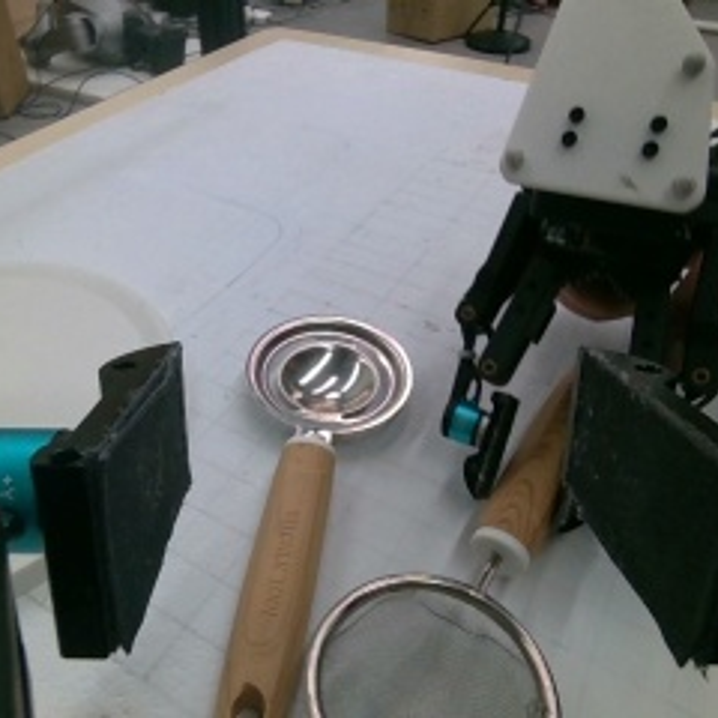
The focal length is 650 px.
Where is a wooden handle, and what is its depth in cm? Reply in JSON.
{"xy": [273, 614], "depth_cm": 19.8}
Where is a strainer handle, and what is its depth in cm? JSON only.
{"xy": [519, 513], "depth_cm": 21.7}
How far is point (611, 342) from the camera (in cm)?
32.2
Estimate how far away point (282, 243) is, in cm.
39.0
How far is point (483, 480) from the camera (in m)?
0.235
